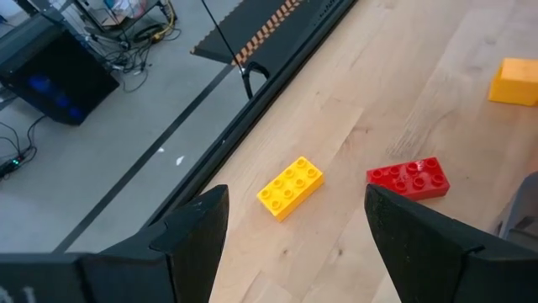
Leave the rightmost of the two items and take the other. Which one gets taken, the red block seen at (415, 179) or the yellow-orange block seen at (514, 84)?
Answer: The red block.
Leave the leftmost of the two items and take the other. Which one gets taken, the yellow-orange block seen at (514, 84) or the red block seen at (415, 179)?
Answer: The yellow-orange block.
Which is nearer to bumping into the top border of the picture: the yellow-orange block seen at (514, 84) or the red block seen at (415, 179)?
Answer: The yellow-orange block.
